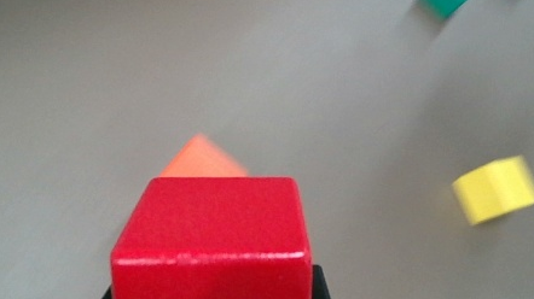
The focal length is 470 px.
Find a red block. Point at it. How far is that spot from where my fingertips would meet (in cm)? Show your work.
Where the fingertips would meet: at (220, 289), depth ≈ 16.4 cm
Red block: at (213, 251), depth ≈ 11.3 cm
Ahead = object depth - fingertip depth = 11.3 - 16.4 = -5.1 cm
Right of the fingertips ≈ 0.1 cm
Down from the fingertips ≈ -2.9 cm
Total distance = √(ahead² + right² + down²) = √((-5.1)² + 0.1² + (-2.9)²) = 5.9 cm
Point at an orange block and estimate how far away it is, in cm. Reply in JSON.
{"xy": [199, 160], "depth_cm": 34.9}
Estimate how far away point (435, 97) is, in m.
0.56
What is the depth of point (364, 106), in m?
0.51
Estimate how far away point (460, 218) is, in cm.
48.2
